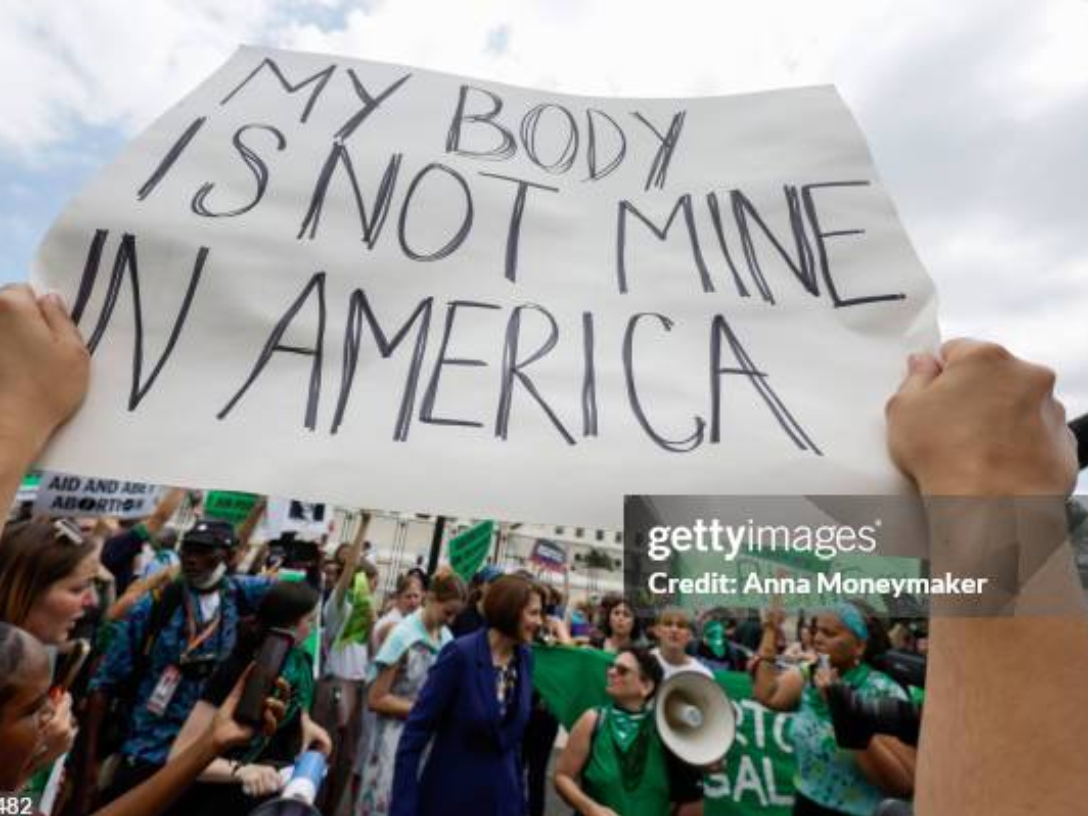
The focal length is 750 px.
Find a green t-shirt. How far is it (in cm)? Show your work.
Position in the image: (827, 757)
Opposite edges: (827, 806), (851, 669)
Apparent span = sqrt((851 - 827)^2 + (806 - 669)^2) = 139 px
Physical span: about 50.0 cm
Distance from the camera = focal length * physical span / apparent span = 750 * 50.0 / 139 = 269.8 cm
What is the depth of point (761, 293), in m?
1.330
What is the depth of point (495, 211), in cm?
140.1
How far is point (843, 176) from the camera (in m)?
1.420
